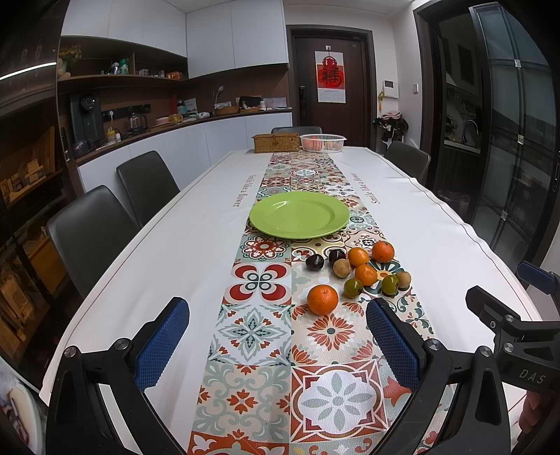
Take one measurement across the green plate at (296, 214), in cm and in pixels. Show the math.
Actual span ≈ 21.6 cm
Edge pixels: (249, 215), (349, 215)
Span in the image = 349 - 249 = 100 px
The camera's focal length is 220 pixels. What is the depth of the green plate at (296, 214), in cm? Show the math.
Depth = focal length · actual span / span in the image = 220 · 21.6 / 100 = 47.5 cm
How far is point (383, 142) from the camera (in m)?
1.984
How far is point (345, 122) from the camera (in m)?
2.228
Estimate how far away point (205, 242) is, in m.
0.430
